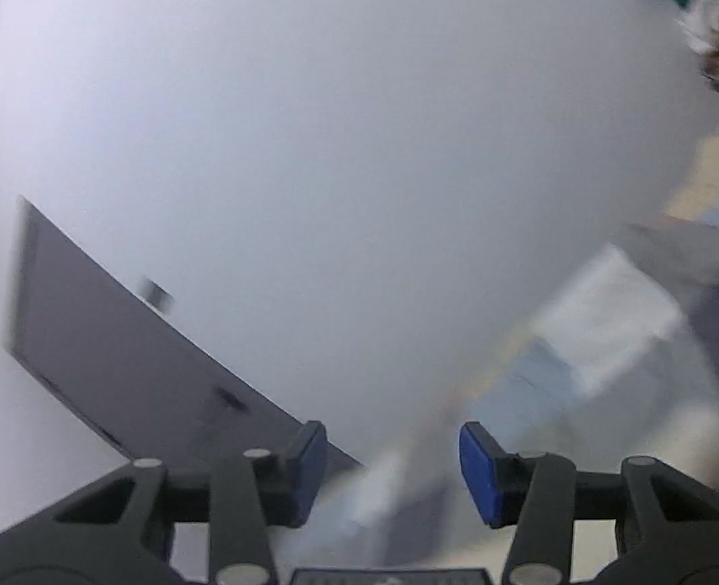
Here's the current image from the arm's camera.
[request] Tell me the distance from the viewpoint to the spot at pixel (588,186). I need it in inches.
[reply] about 43.4 in
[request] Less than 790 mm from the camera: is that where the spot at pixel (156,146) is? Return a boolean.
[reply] false
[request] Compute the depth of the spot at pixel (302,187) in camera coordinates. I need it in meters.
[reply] about 1.313 m
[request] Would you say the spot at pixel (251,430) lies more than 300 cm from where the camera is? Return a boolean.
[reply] false
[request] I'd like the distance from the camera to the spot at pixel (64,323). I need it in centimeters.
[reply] about 187.8 cm
